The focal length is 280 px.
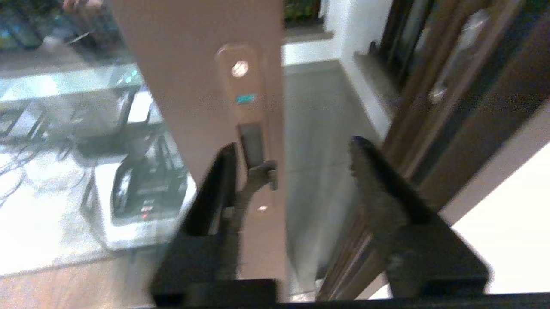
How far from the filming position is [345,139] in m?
1.623

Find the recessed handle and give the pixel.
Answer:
(251, 141)

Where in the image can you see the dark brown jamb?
(451,107)
